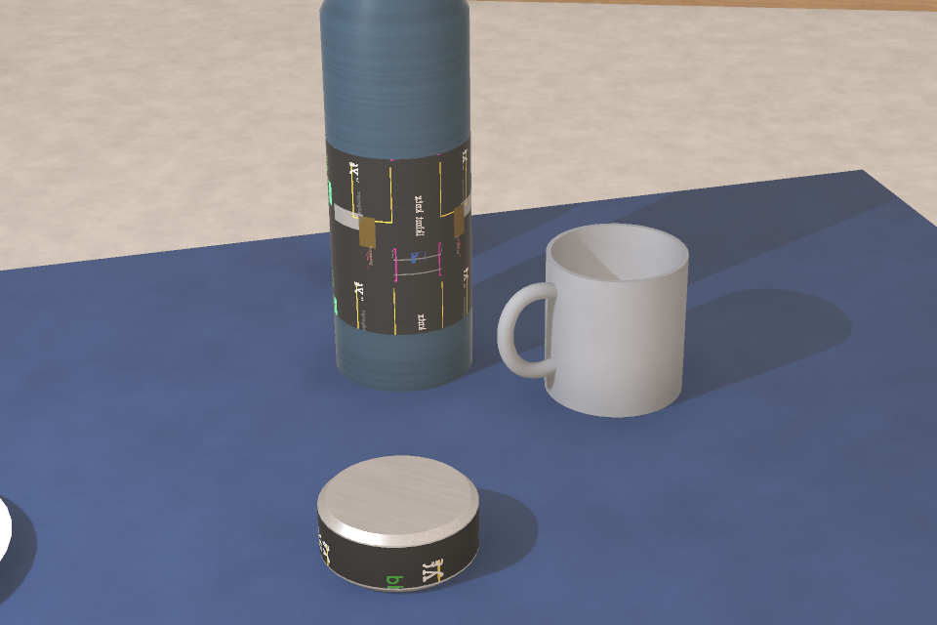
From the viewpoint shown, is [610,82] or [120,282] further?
[610,82]

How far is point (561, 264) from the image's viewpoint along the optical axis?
107.1 cm

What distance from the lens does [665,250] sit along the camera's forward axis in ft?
3.50

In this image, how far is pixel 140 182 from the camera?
3093mm

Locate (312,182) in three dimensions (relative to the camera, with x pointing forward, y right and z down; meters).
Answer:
(3.086, -0.279, -0.234)

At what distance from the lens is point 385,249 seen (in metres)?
1.03

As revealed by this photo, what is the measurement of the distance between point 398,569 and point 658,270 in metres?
0.30

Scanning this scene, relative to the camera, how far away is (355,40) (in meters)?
0.98

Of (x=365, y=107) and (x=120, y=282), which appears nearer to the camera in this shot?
(x=365, y=107)

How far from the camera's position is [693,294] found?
1.19 meters

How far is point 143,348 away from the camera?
1.13 metres

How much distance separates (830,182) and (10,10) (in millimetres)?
3073

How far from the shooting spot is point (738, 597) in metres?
0.88

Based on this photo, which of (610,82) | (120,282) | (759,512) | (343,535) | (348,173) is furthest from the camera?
(610,82)

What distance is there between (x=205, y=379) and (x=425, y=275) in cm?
16.2

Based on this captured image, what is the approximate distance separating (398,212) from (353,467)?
0.559 ft

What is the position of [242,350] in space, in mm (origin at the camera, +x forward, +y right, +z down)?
(1125, -148, 25)
